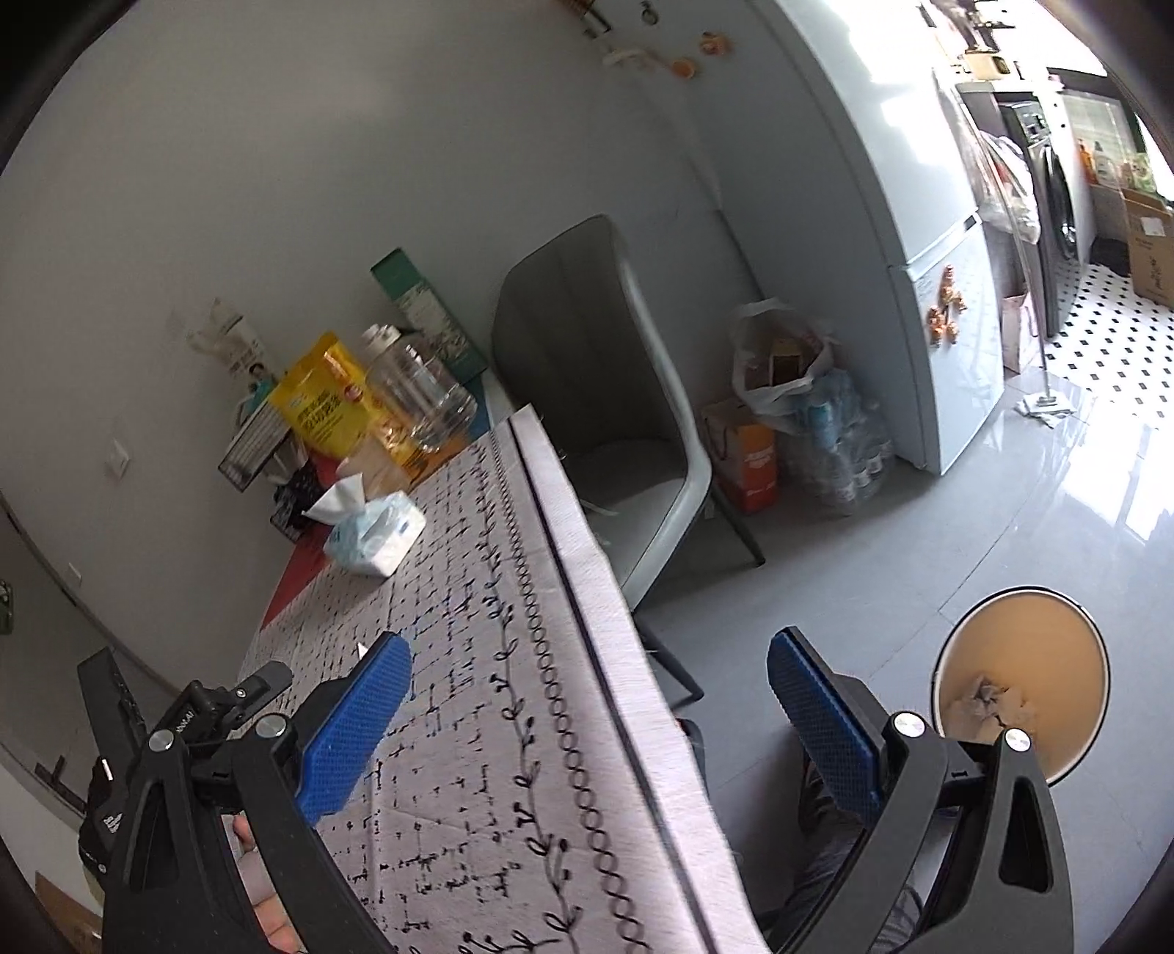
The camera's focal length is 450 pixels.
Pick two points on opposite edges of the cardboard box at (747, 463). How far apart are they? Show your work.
Real size ≈ 31.6 cm
Edge pixels: (729, 399), (761, 509)
Size in the image = √((761 - 729)² + (509 - 399)²) = 115 px
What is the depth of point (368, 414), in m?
0.73
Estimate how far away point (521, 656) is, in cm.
27.5
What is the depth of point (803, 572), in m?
1.01
